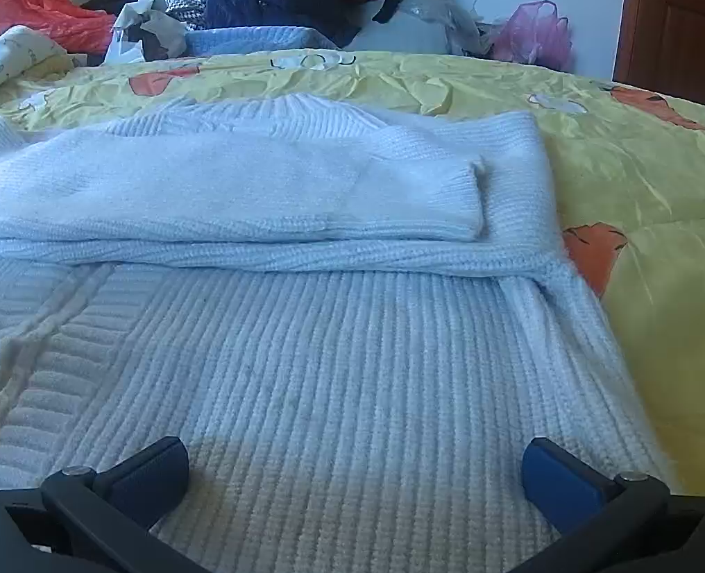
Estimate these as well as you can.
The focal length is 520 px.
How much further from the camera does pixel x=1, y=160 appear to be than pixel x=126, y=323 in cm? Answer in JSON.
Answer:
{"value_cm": 12}
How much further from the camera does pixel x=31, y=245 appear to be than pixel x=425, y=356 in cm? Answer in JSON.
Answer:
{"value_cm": 5}
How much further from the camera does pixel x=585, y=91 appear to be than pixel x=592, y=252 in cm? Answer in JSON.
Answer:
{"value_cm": 28}
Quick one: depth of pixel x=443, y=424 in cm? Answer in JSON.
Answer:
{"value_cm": 14}
